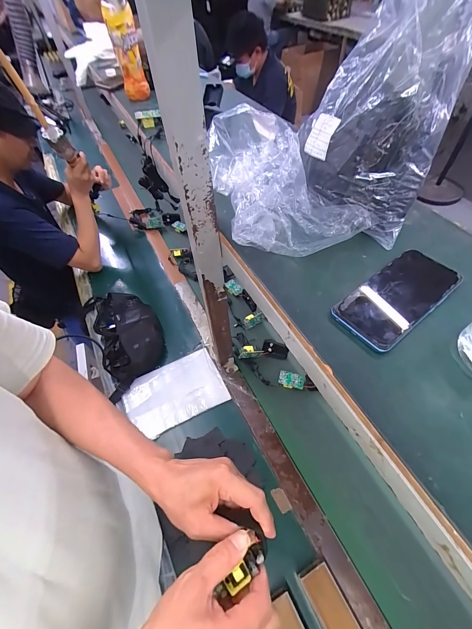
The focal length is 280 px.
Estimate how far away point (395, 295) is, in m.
0.328
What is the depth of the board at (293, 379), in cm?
74.5
